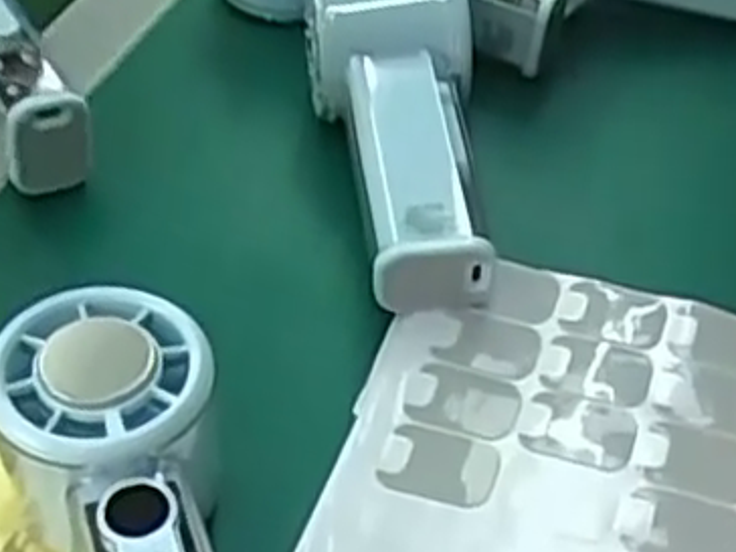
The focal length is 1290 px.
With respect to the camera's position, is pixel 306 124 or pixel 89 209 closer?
pixel 89 209

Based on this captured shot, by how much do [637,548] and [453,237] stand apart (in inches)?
4.45

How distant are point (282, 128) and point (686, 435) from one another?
22.5cm

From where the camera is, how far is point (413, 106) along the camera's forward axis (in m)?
0.456

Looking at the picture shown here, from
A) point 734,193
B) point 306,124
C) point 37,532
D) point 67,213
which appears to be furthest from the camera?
point 734,193

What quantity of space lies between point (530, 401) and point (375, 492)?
0.060 metres

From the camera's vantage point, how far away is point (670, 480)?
14.95 inches

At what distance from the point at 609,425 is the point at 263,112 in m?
0.218

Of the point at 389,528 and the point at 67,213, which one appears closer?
the point at 389,528

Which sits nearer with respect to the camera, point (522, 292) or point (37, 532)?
point (37, 532)

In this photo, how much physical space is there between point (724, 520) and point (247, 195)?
234 millimetres

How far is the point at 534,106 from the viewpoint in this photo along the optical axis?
1.786ft

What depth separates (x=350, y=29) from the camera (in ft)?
1.549

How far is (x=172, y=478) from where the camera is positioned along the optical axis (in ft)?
1.078

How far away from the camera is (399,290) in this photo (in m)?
0.419

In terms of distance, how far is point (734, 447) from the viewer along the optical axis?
388 mm

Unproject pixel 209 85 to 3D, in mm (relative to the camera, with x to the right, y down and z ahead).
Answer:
(-65, -78, 534)

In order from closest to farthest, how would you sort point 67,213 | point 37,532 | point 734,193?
1. point 37,532
2. point 67,213
3. point 734,193

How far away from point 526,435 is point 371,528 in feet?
0.190

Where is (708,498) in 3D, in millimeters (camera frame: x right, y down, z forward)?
(101, 66, 376)

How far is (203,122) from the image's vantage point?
20.67 inches

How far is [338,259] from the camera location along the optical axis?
18.60 inches

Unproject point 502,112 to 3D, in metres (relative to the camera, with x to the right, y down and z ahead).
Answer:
(0.056, -0.068, 0.538)
